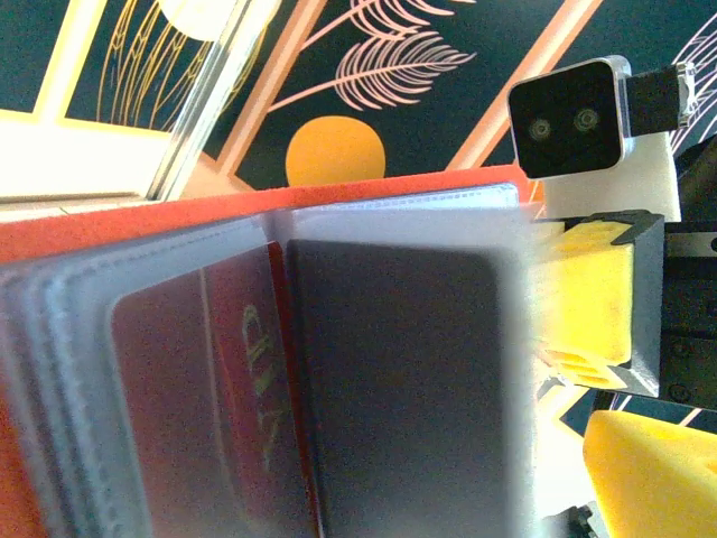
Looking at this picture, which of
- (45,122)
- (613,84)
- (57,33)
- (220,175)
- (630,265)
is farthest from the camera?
(220,175)

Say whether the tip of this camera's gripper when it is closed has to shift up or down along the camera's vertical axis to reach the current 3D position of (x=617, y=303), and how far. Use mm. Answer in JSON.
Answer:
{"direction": "up", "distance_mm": 26}

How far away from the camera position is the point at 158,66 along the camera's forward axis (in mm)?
659

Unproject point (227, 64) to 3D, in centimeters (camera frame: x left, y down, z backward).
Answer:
(21.6, -34.8, -73.9)

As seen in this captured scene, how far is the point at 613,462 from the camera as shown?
8.5cm

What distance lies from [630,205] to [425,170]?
1.823 feet

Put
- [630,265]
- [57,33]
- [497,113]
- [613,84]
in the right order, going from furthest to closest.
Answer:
[497,113], [57,33], [613,84], [630,265]

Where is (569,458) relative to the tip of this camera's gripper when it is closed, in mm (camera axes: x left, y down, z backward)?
(-352, 276, -634)

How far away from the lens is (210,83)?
751 mm

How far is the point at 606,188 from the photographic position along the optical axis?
0.178m

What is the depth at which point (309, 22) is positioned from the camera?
713 mm

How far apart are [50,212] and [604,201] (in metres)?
0.662

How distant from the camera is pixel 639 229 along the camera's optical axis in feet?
0.433

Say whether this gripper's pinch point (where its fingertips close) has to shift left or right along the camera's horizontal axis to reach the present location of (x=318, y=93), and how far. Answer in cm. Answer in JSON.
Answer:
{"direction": "left", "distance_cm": 6.4}

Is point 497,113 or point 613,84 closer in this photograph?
point 613,84

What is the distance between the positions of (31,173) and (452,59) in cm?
61.2

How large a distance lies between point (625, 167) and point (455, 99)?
1.821 feet

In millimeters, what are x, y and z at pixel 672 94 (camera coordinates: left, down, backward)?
(-113, -63, -157)

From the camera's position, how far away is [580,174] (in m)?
0.181

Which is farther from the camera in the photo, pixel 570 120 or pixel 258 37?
pixel 258 37

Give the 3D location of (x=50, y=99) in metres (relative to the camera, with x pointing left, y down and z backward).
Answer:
(0.379, -0.214, -0.545)

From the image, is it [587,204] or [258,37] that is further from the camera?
[258,37]

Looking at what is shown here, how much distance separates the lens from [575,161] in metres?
0.180

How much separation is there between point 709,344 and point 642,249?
0.053m

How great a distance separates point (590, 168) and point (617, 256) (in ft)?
0.244

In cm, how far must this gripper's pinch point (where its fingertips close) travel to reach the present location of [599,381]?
9.1

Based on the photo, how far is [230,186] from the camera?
811 millimetres
